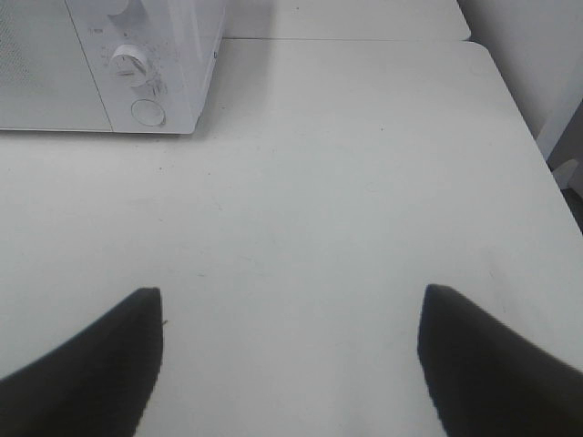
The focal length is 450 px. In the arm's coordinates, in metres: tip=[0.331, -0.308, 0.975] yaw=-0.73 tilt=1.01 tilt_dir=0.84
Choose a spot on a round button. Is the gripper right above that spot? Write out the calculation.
Round button: at (148, 113)
Where the gripper would land: below the picture
Error right in the picture ≈ -0.149 m
Error up in the picture ≈ 0.334 m
Picture right, in the arm's axes = (cos(yaw), sin(yaw)) = (cos(-0.73), sin(-0.73)) = (0.745, -0.667)
Picture up, in the arm's axes = (-sin(yaw), cos(yaw)) = (0.667, 0.745)
Move = error right * picture right + error up * picture up = -0.149 * (0.745, -0.667) + 0.334 * (0.667, 0.745) = (0.112, 0.348) m
New position = tip + move = (0.331, -0.308) + (0.112, 0.348) = (0.443, 0.040) m
Distance to move = sqrt(0.112^2 + 0.348^2) = 0.366 m
Lined up (within 0.02 m)? 0.366 >= 0.02, so no
